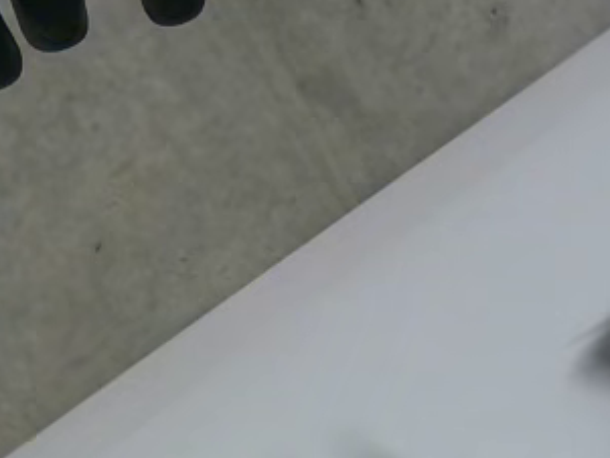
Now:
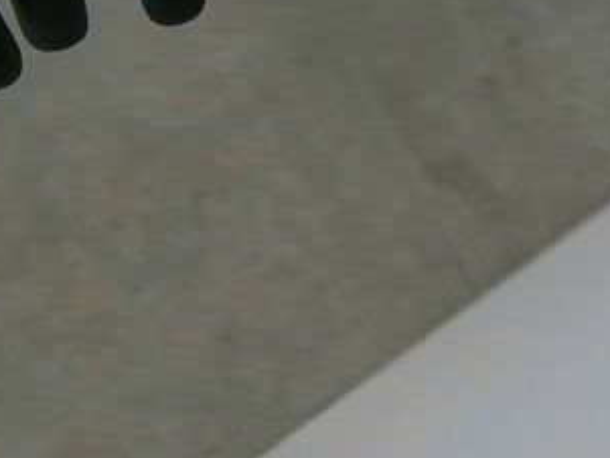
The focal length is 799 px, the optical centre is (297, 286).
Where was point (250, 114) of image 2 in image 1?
[123, 19]
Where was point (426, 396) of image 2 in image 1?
[297, 291]
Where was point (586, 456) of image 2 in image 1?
[443, 304]
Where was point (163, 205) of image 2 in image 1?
[32, 107]
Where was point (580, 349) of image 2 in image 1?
[440, 231]
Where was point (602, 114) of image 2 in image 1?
[465, 41]
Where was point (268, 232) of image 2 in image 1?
[141, 139]
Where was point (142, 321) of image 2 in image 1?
[10, 226]
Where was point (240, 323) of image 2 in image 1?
[112, 231]
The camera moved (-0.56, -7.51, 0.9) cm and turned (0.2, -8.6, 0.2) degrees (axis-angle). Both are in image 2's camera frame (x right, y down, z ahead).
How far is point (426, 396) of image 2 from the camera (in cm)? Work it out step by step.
In image 1: (297, 291)
Lens distortion: small
With the camera's turn undone = (297, 291) rotated by (-0.2, 8.6, -0.2) degrees = (418, 294)
Parallax in y = 294 − 396 = -102 px
Pixels from centre = 294 − 286 = 8 px
Depth = (focal length × move down − pixels from centre × move ahead) / parallax = (799 × (-7.51) − 8 × 0.9) / (-102) = (-6000.49 − 7.2) / (-102) = -6007.69 / (-102) = 58.9 cm
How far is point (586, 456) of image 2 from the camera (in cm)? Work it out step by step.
In image 1: (443, 304)
Lens distortion: small
With the camera's turn undone = (443, 304) rotated by (-0.2, 8.6, -0.2) degrees = (572, 307)
Parallax in y = 307 − 456 = -149 px
Pixels from centre = 307 − 286 = 21 px
Depth = (focal length × move down − pixels from centre × move ahead) / parallax = (799 × (-7.51) − 21 × 0.9) / (-149) = (-6000.49 − 18.9) / (-149) = -6019.39 / (-149) = 40.4 cm
